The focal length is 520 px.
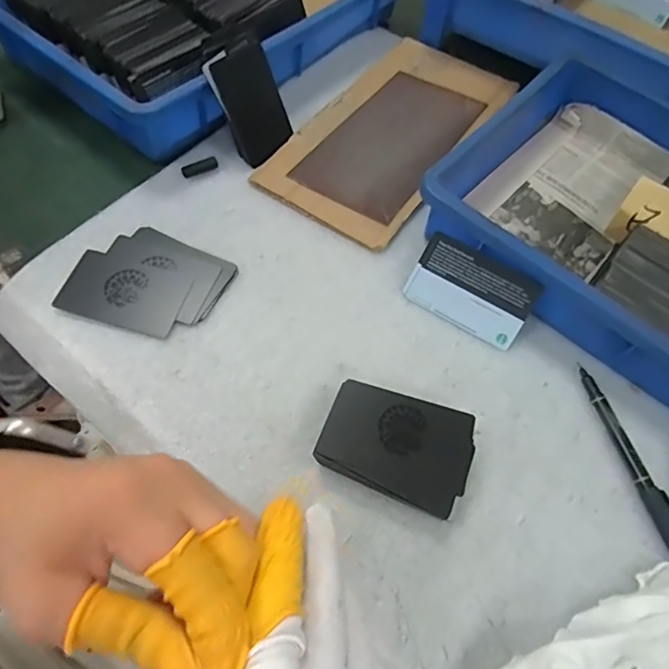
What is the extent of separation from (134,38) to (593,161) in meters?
0.42

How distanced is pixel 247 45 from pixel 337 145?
0.11 meters

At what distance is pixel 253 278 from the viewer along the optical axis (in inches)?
15.67

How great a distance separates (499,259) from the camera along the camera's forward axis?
14.88 inches

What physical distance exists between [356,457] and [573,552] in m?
0.14

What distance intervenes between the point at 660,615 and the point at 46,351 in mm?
411

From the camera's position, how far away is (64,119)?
47.1cm

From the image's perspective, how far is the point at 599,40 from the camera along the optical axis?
0.46 meters

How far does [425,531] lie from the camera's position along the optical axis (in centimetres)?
31.8

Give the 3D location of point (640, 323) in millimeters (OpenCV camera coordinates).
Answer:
(200, -7, 342)

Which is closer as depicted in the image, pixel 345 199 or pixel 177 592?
pixel 177 592

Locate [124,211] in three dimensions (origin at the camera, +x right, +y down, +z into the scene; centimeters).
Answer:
(-16.5, -9.7, 41.2)

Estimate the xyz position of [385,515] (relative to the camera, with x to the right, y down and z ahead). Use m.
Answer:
(0.031, 0.111, 0.320)

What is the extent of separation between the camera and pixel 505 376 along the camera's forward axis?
37.5cm

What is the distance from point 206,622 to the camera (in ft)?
0.54

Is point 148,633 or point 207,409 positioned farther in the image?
point 207,409

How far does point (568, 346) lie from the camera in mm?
387

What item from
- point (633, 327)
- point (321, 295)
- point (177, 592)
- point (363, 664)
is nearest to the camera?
point (177, 592)

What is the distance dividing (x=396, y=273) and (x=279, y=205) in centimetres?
11.4

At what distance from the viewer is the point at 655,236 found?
38.3cm

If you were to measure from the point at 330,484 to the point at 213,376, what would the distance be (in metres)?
0.11

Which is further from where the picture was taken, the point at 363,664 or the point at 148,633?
the point at 363,664

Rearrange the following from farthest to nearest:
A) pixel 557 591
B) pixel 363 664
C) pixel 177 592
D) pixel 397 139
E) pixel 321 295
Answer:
pixel 397 139, pixel 321 295, pixel 557 591, pixel 363 664, pixel 177 592
